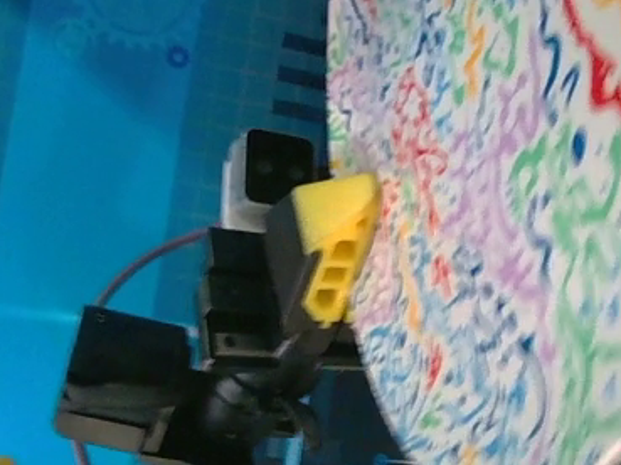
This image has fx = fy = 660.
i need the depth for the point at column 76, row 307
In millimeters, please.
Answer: 771mm
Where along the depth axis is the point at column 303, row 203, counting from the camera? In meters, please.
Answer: 0.272m
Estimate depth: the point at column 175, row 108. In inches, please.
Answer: 31.7in
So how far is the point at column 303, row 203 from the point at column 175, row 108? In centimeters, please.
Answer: 57.2cm
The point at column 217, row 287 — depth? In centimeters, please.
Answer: 29.8cm
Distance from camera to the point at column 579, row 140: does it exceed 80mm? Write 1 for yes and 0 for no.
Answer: 1
